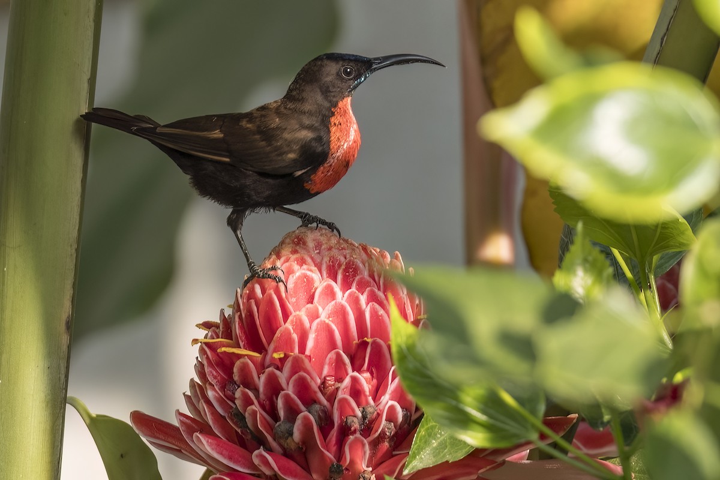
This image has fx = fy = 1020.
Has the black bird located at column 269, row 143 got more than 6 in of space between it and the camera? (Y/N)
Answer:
Y
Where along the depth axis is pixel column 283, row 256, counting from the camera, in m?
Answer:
0.323 m
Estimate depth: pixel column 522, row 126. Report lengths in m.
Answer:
0.176 m
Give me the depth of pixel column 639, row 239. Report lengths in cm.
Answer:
25.7 cm
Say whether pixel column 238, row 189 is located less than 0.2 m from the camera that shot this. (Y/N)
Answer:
N
